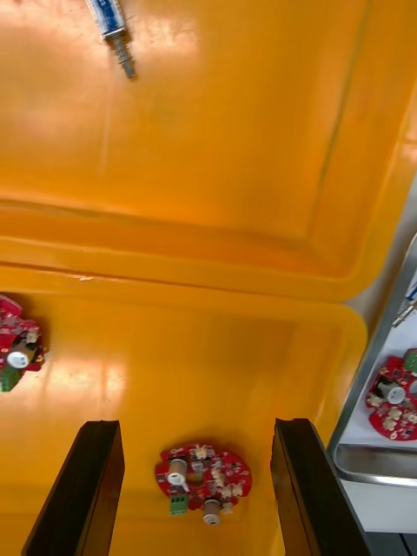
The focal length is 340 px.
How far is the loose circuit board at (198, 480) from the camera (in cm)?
32.6
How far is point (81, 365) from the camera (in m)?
0.278
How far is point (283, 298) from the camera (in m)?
0.199
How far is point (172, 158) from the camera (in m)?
0.231
